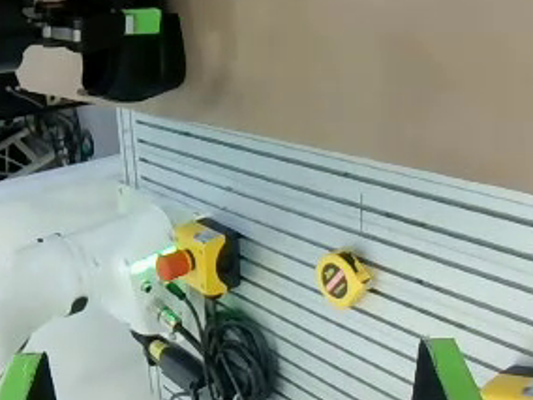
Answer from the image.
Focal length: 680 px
From where the picture was taken, the yellow tape measure located at x=342, y=275 is about 714 millimetres away.
In reality, the yellow tape measure located at x=342, y=275 is 58 millimetres wide.
